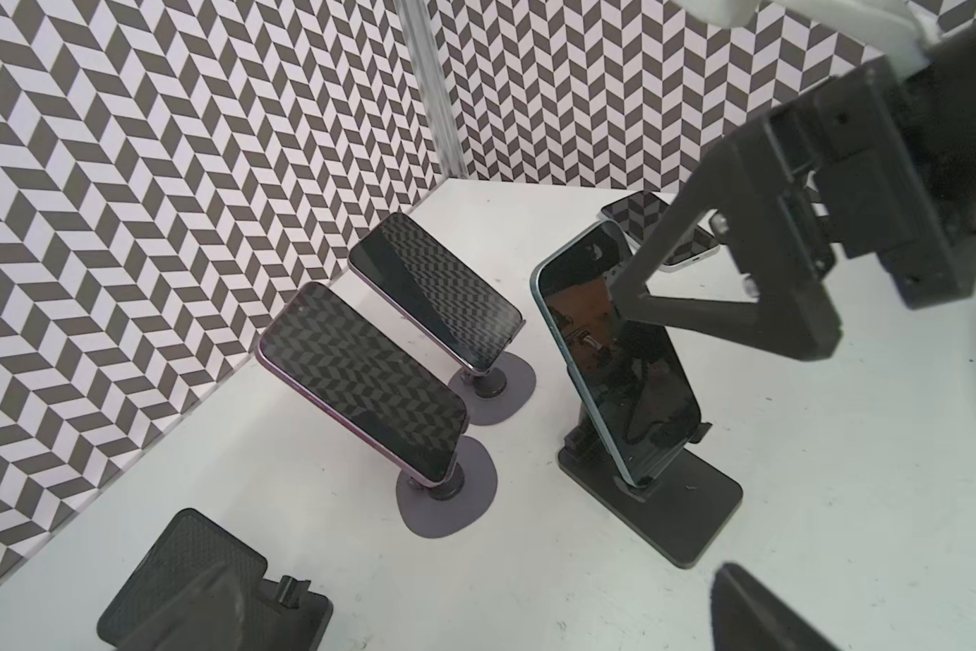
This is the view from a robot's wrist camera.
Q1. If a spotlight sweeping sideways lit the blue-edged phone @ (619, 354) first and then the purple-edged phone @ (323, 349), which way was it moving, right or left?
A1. left

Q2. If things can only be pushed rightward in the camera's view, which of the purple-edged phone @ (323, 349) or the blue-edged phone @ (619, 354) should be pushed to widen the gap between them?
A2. the blue-edged phone

